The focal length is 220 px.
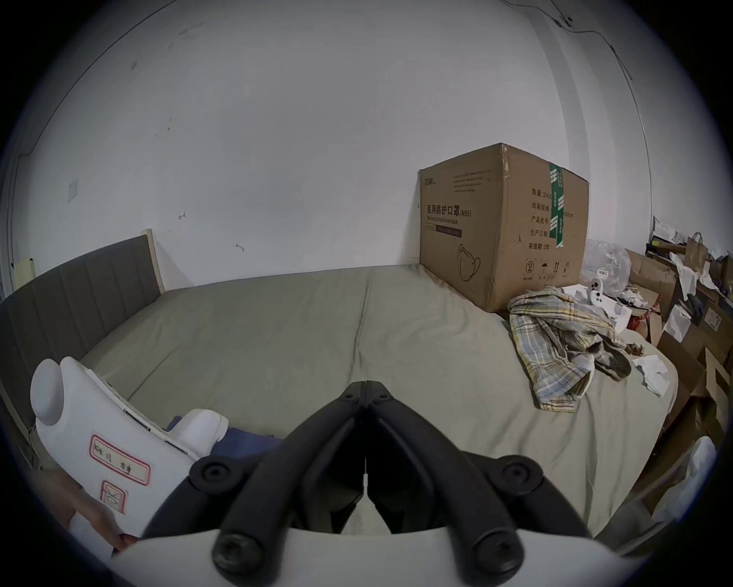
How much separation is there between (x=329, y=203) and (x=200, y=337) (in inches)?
30.98

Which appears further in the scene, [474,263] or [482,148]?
[474,263]

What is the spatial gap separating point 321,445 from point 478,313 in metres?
0.63

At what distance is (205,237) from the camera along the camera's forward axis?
0.90 metres

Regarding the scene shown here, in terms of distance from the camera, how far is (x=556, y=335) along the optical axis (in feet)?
1.21

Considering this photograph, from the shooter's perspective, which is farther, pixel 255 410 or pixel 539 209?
pixel 539 209

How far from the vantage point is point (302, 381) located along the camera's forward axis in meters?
0.37

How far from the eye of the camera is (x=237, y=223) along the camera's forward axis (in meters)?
0.92

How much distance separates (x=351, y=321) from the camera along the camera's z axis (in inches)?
22.46

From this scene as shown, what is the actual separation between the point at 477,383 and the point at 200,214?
51.01 inches

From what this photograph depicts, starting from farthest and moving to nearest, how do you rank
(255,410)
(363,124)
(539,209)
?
(363,124), (539,209), (255,410)

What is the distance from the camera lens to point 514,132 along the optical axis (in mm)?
920

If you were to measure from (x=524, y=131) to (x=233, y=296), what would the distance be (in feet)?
6.27

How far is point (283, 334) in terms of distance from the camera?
0.52 m

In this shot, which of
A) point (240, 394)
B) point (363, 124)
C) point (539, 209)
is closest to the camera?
point (240, 394)

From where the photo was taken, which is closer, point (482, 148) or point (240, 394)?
point (240, 394)

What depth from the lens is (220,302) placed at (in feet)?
2.35

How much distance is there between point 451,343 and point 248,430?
432 mm

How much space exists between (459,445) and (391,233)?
38.82 inches

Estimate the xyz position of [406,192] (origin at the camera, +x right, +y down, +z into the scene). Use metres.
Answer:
(0.200, -0.506, 1.011)

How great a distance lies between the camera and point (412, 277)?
91.5 cm

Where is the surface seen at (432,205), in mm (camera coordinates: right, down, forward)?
(297, -396, 902)

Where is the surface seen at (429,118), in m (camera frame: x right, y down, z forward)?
(0.326, -0.908, 0.865)
